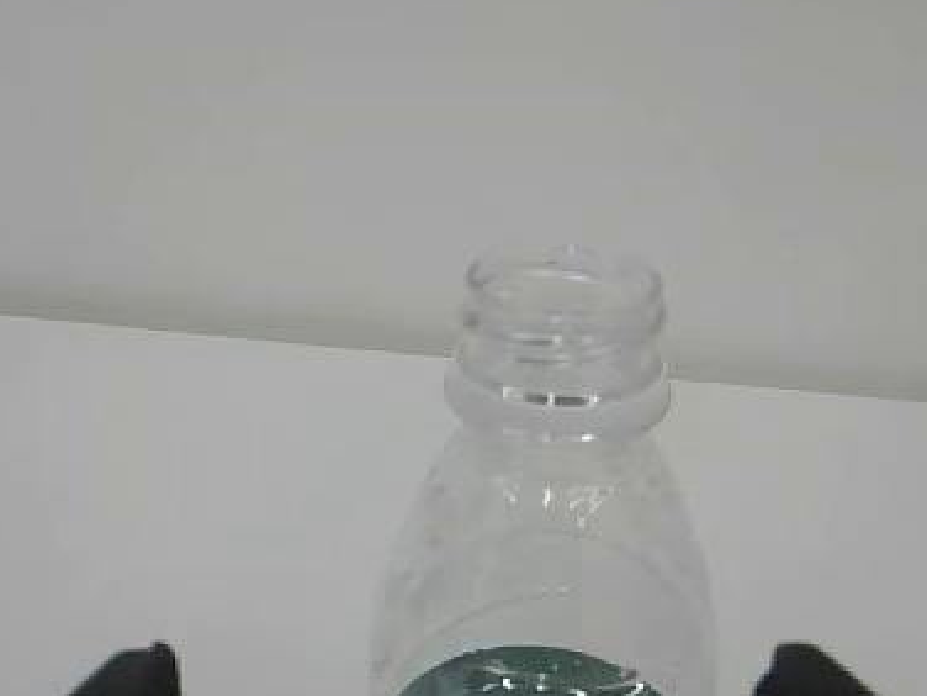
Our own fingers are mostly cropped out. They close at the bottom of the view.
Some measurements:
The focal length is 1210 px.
Q1. How far should the end effector advance along its axis to be level with the bottle? No need to be exact.
A1. 5 centimetres.

Q2. Say whether the arm needs to shift left or right to align with the bottle.
A2. Right.

